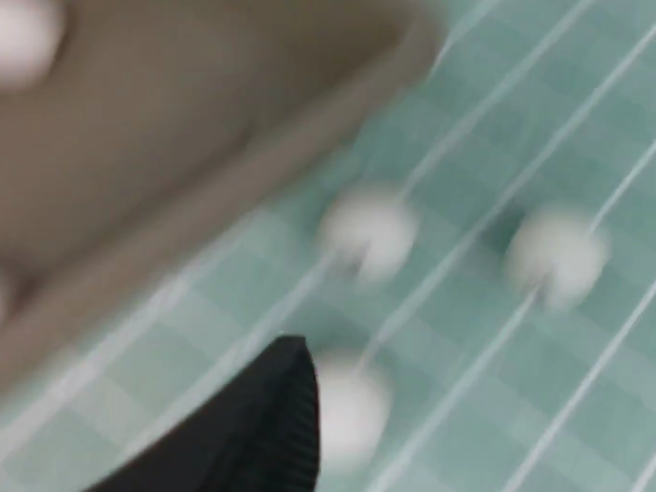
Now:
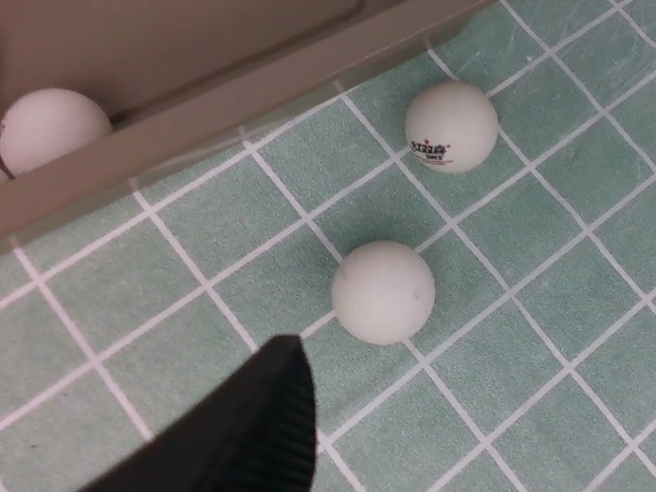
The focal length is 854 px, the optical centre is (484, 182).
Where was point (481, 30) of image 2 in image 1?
[382, 121]
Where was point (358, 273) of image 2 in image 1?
hidden
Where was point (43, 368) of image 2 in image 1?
out of view
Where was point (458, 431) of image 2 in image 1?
out of view
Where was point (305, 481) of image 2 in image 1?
on the gripper
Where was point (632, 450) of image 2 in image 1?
out of view
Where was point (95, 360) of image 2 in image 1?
out of view
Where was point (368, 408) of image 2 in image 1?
out of view
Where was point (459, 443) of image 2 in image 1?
out of view
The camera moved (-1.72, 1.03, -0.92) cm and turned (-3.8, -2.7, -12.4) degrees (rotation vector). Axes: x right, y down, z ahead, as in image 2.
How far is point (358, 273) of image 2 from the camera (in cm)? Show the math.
Match in image 1: hidden, so can't triangulate
Depth ≈ 31.3 cm
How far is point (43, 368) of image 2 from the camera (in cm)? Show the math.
Match in image 1: out of view, so can't triangulate
Depth ≈ 31.0 cm
